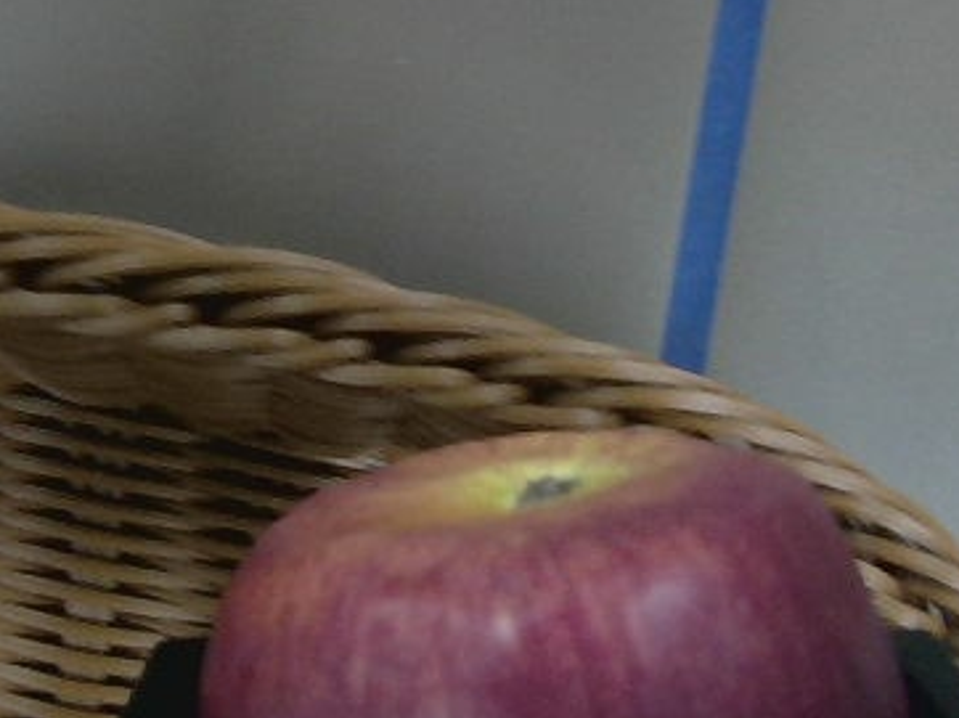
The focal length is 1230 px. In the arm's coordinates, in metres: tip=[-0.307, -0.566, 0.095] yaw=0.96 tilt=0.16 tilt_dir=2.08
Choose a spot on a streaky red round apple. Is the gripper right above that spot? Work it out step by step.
Streaky red round apple: pixel (555, 655)
Where the gripper would land: (538, 676)
Gap right in the image ~ -0.002 m
Gap up in the image ~ 0.012 m
Image right, in the arm's axes = (cos(yaw), sin(yaw)) = (cos(0.96), sin(0.96)) = (0.574, 0.819)
Image up, in the arm's axes = (-sin(yaw), cos(yaw)) = (-0.819, 0.574)
Move = gap right * image right + gap up * image up = -0.002 * (0.574, 0.819) + 0.012 * (-0.819, 0.574) = (-0.011, 0.005) m
Goal = tip + move = (-0.307, -0.566) + (-0.011, 0.005) = (-0.318, -0.561) m
Length of the move = sqrt((-0.011)**2 + 0.005**2) = 0.012 m
Lined up (within 0.02 m)? 0.012 < 0.02, so yes
